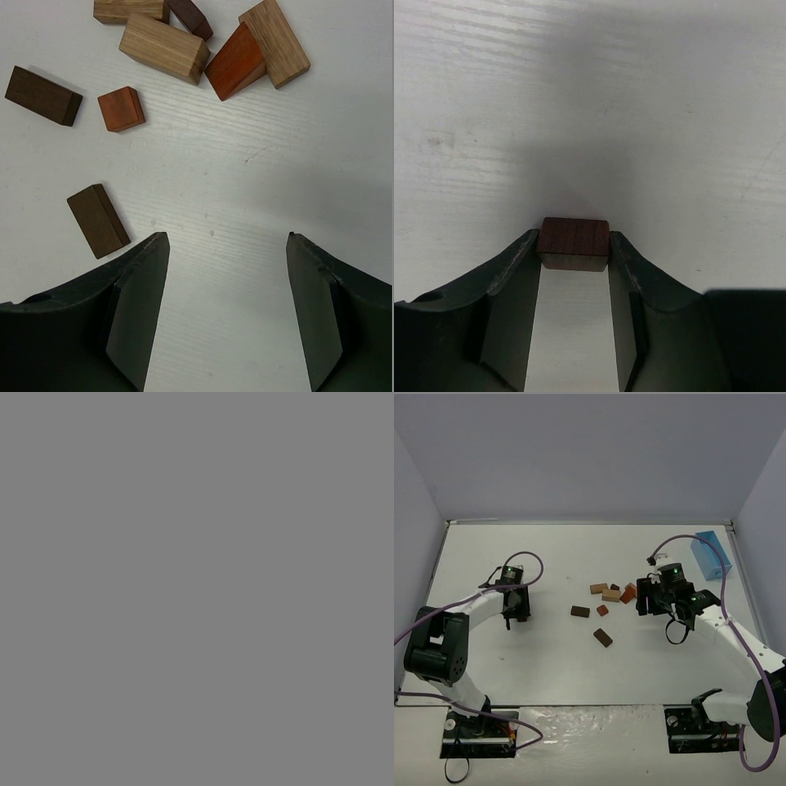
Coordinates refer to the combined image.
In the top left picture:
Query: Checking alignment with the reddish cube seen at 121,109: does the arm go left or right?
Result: left
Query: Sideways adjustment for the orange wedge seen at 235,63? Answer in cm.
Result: 0.6 cm right
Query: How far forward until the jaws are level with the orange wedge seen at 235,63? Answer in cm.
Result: around 14.2 cm
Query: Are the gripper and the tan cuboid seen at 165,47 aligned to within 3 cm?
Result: no
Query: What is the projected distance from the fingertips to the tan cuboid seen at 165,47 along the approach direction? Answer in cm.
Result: around 15.1 cm
